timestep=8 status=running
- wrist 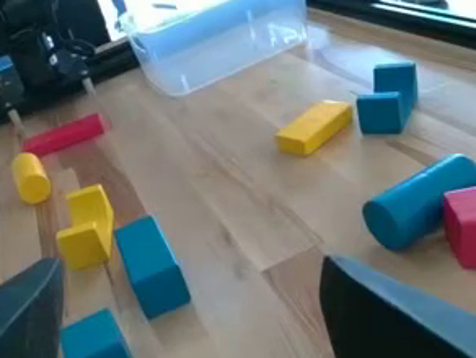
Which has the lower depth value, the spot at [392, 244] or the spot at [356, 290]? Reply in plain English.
The spot at [356, 290] is nearer.
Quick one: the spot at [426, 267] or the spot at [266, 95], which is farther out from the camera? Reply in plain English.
The spot at [266, 95] is the more distant one.
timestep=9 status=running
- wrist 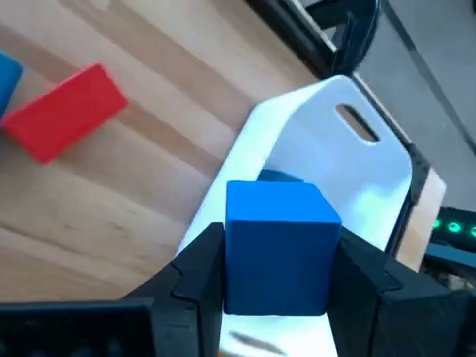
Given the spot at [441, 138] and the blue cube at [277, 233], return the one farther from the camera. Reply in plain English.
The spot at [441, 138] is farther.
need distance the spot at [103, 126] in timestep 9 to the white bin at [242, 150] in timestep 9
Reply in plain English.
That's roughly 0.102 m.
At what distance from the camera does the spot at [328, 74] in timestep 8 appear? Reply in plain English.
Depth: 0.543 m.
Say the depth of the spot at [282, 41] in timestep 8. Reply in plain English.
Its depth is about 0.620 m.
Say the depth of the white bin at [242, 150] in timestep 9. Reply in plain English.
I'd say 0.255 m.
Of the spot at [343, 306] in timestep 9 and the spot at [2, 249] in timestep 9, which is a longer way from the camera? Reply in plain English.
The spot at [2, 249] in timestep 9 is further away.
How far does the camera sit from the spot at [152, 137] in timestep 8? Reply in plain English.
Close to 0.524 m.
